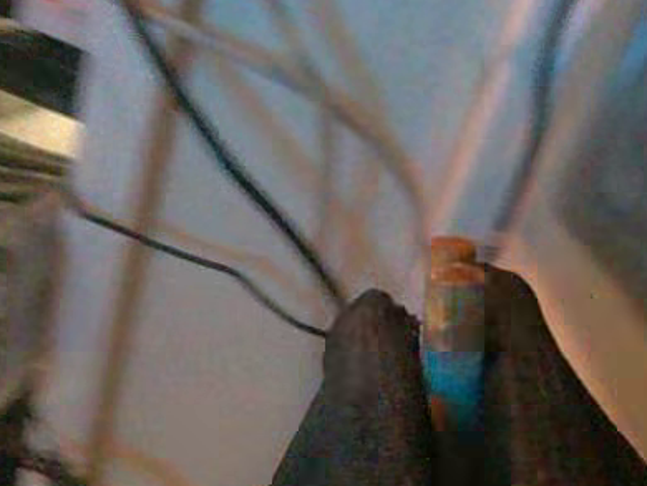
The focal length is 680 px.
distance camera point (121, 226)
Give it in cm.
That's 37.7 centimetres.

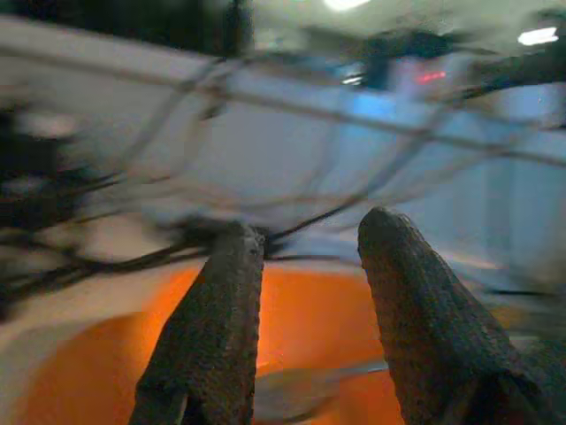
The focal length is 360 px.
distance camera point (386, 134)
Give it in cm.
That's 47.0 centimetres.

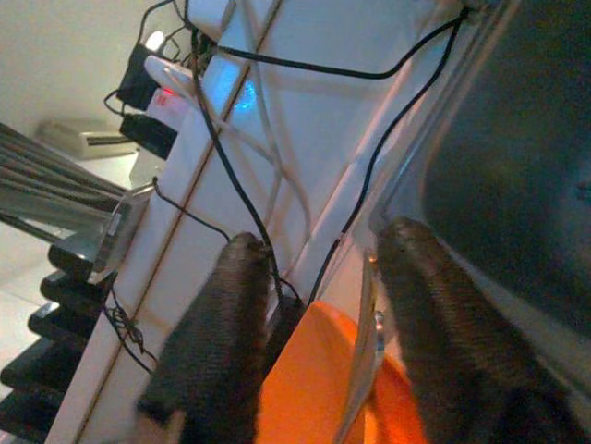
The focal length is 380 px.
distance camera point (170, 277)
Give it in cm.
That's 49.4 centimetres.

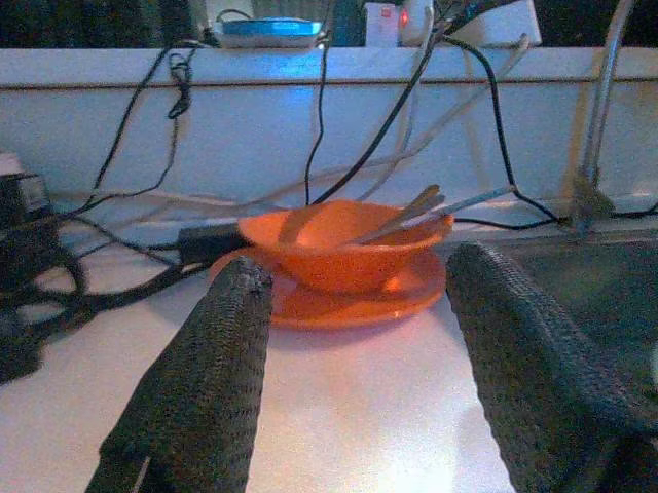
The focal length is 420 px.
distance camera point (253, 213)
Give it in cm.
That's 53.0 centimetres.

